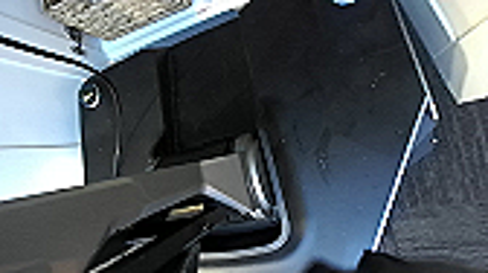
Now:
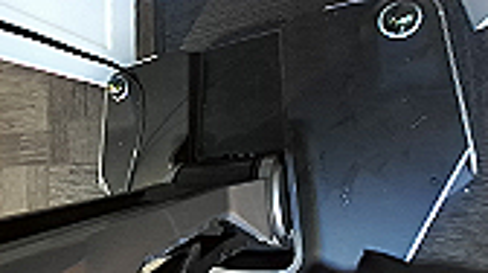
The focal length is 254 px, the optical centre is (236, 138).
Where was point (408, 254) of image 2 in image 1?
[385, 205]
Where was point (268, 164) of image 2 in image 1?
[242, 141]
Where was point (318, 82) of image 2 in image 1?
[280, 58]
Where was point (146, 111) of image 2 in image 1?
[121, 114]
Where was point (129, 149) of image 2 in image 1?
[109, 153]
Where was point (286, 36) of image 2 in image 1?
[245, 19]
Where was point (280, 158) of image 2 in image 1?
[254, 135]
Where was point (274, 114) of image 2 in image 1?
[245, 96]
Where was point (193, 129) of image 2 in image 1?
[169, 123]
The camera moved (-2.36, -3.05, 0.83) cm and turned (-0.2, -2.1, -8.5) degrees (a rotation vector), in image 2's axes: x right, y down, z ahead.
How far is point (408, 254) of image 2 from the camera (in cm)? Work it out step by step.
Same point in image 1: (385, 205)
Lens distortion: small
Corrected for the turn = (385, 205) rotated by (0.2, 2.1, 8.5) degrees = (386, 228)
Shift in y = 228 - 254 = -26 px
Pixels from centre = 228 - 138 = 90 px
Depth = (focal length * move down - pixels from centre * move ahead) / shift = (254 * (-3.05) - 90 * 0.83) / (-26) = (-774.7 - 74.7) / (-26) = -849.4 / (-26) = 32.7 cm
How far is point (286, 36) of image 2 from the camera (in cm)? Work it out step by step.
Same point in image 1: (245, 19)
Lens distortion: small
Corrected for the turn = (245, 19) rotated by (0.2, 2.1, 8.5) degrees = (272, 21)
Shift in y = 21 - 36 = -15 px
Pixels from centre = 21 - 138 = -117 px
Depth = (focal length * move down - pixels from centre * move ahead) / shift = (254 * (-3.05) - (-117) * 0.83) / (-15) = (-774.7 - (-97.11)) / (-15) = -677.59 / (-15) = 45.2 cm
